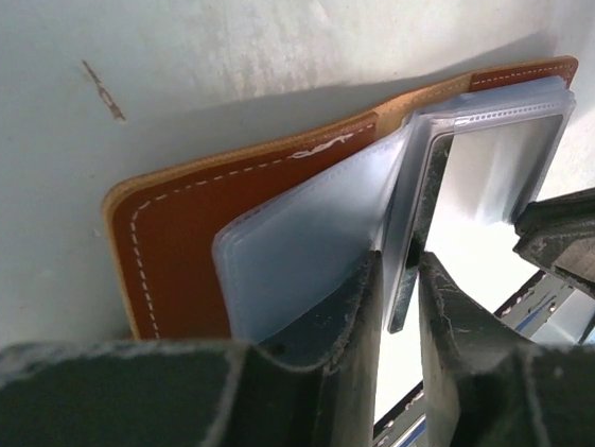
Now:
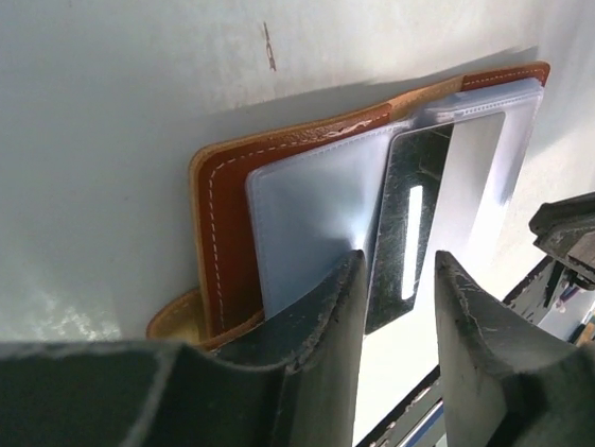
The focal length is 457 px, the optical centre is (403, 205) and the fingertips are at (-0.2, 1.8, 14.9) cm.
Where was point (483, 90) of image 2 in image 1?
[494, 92]
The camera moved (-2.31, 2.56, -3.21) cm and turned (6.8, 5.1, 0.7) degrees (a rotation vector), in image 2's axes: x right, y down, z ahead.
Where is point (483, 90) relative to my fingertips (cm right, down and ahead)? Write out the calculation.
Same point in image 1: (494, 92)
Lens distortion: small
With the camera's turn undone = (494, 92) rotated by (-6.8, -5.1, -0.7) degrees = (450, 148)
Shift in y = 148 - 90 = 58 px
Pixels from centre = 148 - 205 = -57 px
Depth = (focal length × move down - pixels from centre × move ahead) / shift = (457 × 2.56 - (-57) × (-3.21)) / 58 = (1169.92 - 182.97) / 58 = 986.95 / 58 = 17.0 cm
Right of the camera = (x - centre x) × depth / focal length = (483 - 403) × 17.0 / 457 = 3.0 cm
Down from the camera = (y - centre y) × depth / focal length = (90 - 205) × 17.0 / 457 = -4.3 cm
Offset = (right, down, depth) - fingertips = (3.0, -4.3, 17.0) - (-0.2, 1.8, 14.9) = (3.2, -6.1, 2.1) cm
Between the fingers? no
